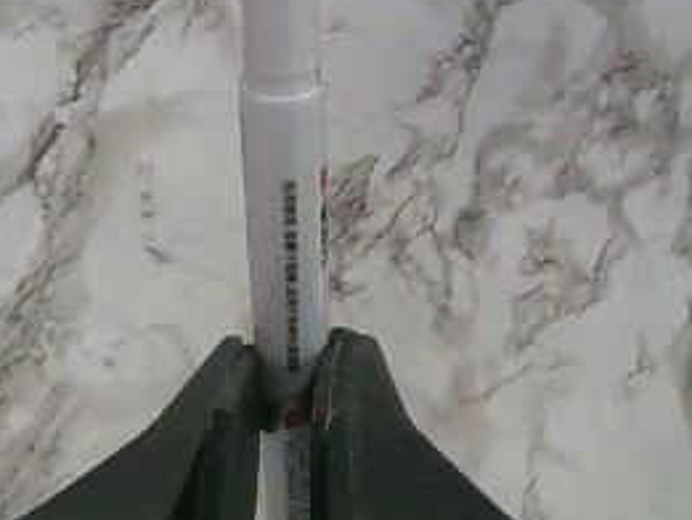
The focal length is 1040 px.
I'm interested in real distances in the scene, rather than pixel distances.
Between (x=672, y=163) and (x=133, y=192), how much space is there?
0.901ft

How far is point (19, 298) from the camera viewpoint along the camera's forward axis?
0.353 meters

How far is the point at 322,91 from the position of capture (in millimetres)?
115

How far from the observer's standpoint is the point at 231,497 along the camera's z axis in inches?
4.26

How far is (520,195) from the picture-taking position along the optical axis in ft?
1.528

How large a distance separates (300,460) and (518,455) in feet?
0.911

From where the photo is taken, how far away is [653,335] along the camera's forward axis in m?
0.462

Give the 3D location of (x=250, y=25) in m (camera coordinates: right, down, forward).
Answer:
(-0.010, -0.025, 0.110)

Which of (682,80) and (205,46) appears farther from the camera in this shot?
(682,80)

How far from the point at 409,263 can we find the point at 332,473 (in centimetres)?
33.0

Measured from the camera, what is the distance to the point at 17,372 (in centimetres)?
34.2

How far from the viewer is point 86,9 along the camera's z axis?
414mm

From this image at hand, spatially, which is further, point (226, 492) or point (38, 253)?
point (38, 253)

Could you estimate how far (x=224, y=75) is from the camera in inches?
16.86

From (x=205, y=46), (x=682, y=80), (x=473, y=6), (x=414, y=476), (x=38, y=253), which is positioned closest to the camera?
(x=414, y=476)

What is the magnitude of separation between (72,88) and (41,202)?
52 millimetres

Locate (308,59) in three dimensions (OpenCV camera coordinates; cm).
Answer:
(-0.4, -2.2, 11.2)

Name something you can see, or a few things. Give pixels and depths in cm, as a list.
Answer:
- grey-white pen (282, 33): 10.9 cm
